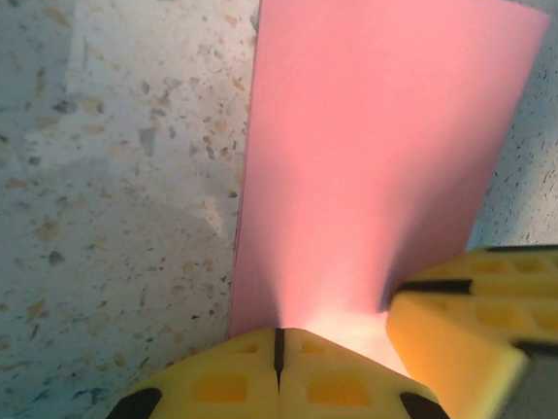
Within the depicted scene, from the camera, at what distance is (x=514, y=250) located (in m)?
0.13

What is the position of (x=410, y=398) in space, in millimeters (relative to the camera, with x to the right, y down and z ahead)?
(21, 30, 61)

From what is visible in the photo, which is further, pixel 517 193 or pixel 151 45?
pixel 517 193

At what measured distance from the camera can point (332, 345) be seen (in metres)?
0.08

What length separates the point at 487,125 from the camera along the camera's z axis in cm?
12.8

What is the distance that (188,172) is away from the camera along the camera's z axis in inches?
2.58

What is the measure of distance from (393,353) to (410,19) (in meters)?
0.11

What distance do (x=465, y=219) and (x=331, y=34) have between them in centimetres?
9.7

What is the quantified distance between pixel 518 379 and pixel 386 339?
5.0 cm

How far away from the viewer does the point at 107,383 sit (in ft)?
0.23

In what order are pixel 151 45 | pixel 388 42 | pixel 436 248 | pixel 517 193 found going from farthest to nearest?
pixel 517 193, pixel 436 248, pixel 388 42, pixel 151 45

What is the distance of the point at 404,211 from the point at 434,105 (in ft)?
0.10

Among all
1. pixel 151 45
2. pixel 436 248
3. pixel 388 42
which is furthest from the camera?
pixel 436 248

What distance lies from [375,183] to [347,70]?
31 mm

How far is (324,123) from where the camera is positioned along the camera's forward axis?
0.08 m

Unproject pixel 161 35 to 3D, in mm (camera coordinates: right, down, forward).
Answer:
(-17, -26, 56)

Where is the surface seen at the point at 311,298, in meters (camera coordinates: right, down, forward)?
(0.009, 0.023, 0.098)

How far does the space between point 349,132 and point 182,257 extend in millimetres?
46

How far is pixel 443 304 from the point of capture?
104mm

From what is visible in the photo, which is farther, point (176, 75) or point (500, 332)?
point (500, 332)

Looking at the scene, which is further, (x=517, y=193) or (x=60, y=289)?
(x=517, y=193)

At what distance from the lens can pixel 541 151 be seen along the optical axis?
17.1cm

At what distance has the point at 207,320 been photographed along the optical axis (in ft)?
0.26
